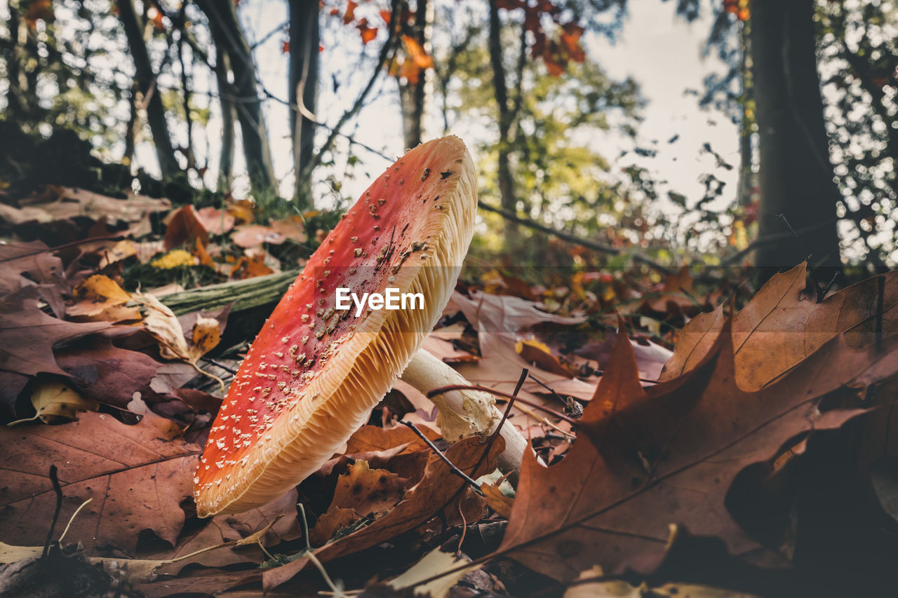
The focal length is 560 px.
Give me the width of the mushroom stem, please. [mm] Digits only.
21

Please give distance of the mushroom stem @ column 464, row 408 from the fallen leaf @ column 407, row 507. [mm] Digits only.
49

